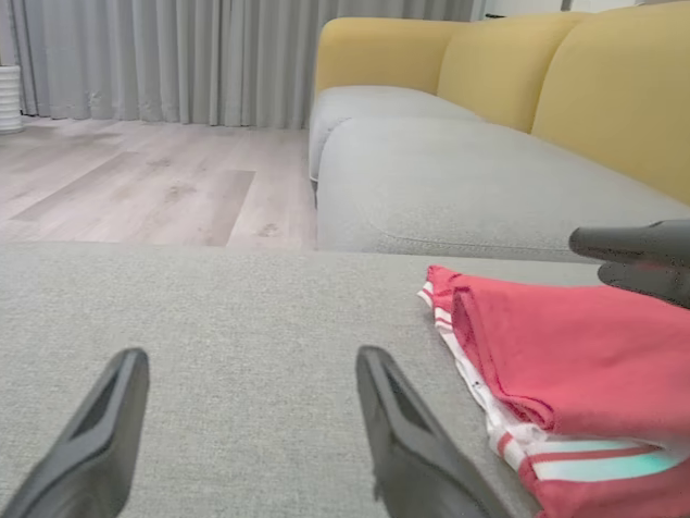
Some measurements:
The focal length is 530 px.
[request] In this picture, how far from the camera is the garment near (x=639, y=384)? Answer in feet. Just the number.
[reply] 0.9
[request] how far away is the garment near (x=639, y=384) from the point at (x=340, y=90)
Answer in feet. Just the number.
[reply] 8.1
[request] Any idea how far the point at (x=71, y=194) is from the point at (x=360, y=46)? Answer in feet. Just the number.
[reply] 5.3
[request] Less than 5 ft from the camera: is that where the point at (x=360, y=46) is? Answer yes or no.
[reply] No.
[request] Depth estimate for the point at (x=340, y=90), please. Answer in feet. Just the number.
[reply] 8.5
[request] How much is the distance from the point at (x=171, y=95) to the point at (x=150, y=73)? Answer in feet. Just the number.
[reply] 0.6
